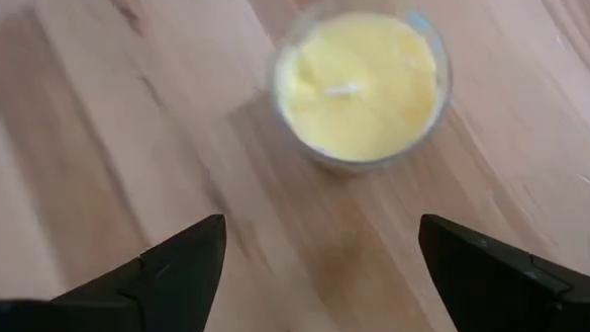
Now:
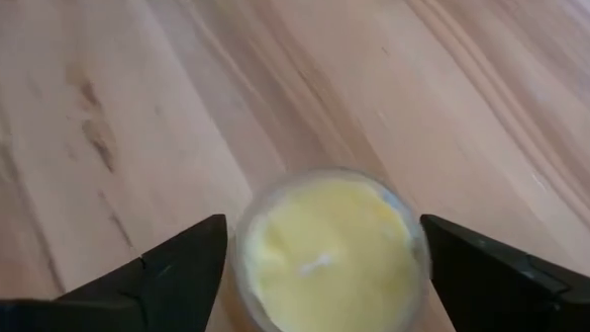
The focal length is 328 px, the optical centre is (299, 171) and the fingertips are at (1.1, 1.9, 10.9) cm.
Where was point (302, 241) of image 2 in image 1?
[330, 72]
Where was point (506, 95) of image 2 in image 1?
out of view
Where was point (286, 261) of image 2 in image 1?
[315, 90]
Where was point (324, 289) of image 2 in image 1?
[350, 115]
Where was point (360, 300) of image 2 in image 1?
[382, 123]
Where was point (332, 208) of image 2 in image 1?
[360, 42]
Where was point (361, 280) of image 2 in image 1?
[384, 107]
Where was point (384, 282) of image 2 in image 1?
[405, 108]
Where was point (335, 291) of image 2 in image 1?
[360, 115]
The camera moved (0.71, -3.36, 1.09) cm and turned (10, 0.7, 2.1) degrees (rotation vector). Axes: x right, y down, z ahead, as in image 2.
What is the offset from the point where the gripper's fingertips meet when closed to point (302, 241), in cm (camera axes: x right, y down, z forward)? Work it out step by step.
In image 1: (330, 72)
Lens distortion: small
Without the rotation = (330, 72) rotated by (-10, -0.7, -2.1) degrees = (322, 131)
Shift in y = 131 - 241 = -110 px
Pixels from centre = 131 - 171 = -40 px
Depth = (focal length · move down - pixels from centre · move ahead) / shift = (328 · (-3.36) - (-40) · 1.09) / (-110) = (-1102.08 - (-43.6)) / (-110) = -1058.48 / (-110) = 9.6 cm
Right of the camera = (x - centre x) · depth / focal length = (302 - 299) · 9.6 / 328 = 0.1 cm
Down from the camera = (y - centre y) · depth / focal length = (241 - 171) · 9.6 / 328 = 2.0 cm
Offset = (right, down, depth) - fingertips = (0.1, 2.0, 9.6) - (1.1, 1.9, 10.9) = (-1.0, 0.1, -1.3) cm
Would closing now pinch that exact spot? yes
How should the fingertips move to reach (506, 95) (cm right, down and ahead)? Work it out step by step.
In image 1: out of view, so can't triangulate
Estimated depth ≈ 13.6 cm
Right of the camera = (x - centre x) · depth / focal length = (506 - 299) · 13.6 / 328 = 8.6 cm
Down from the camera = (y - centre y) · depth / focal length = (95 - 171) · 13.6 / 328 = -3.2 cm
Offset = (right, down, depth) - fingertips = (8.6, -3.2, 13.6) - (1.1, 1.9, 10.9) = (7.5, -5.1, 2.7) cm
Would closing now pinch that exact spot? no
